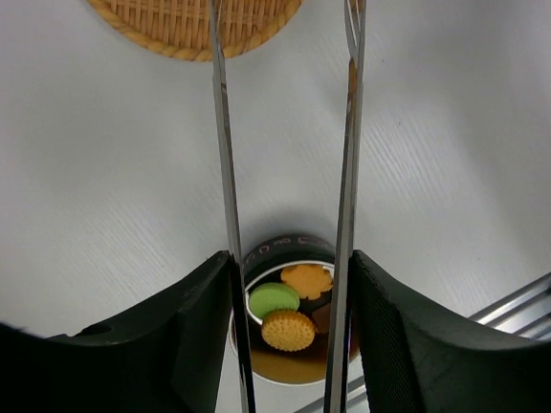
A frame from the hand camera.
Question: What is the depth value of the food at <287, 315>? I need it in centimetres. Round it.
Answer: It's about 32 centimetres away.

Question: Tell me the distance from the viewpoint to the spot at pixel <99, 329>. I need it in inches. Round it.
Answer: Estimated at 3 inches.

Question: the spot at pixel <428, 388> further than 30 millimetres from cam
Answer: yes

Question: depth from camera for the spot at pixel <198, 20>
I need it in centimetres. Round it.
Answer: Looks like 27 centimetres.

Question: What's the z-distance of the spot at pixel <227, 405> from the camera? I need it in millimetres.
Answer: Depth: 390 millimetres.

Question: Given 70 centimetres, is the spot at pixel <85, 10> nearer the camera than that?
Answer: yes

